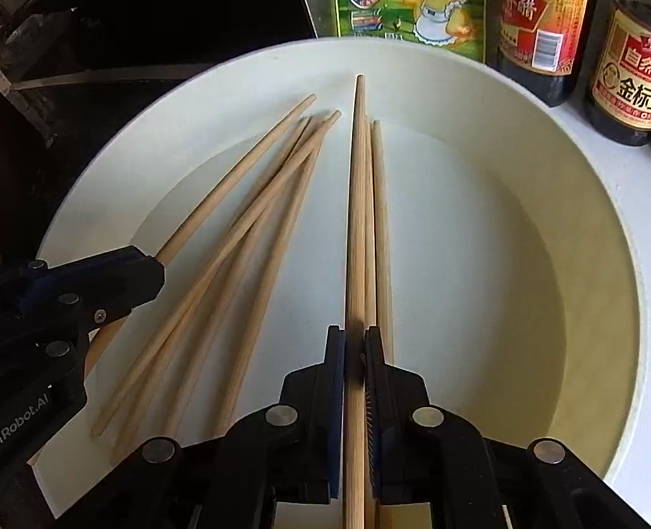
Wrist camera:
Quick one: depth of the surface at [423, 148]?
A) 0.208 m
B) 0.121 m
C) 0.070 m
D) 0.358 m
A) 0.208 m
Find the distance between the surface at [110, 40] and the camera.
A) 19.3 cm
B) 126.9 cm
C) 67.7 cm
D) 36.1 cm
D) 36.1 cm
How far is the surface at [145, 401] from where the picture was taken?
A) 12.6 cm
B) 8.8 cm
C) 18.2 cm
C) 18.2 cm
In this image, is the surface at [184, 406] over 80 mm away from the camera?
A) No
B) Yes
B) Yes
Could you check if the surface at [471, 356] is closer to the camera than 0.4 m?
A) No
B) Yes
B) Yes
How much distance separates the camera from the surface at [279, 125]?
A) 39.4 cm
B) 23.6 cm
B) 23.6 cm
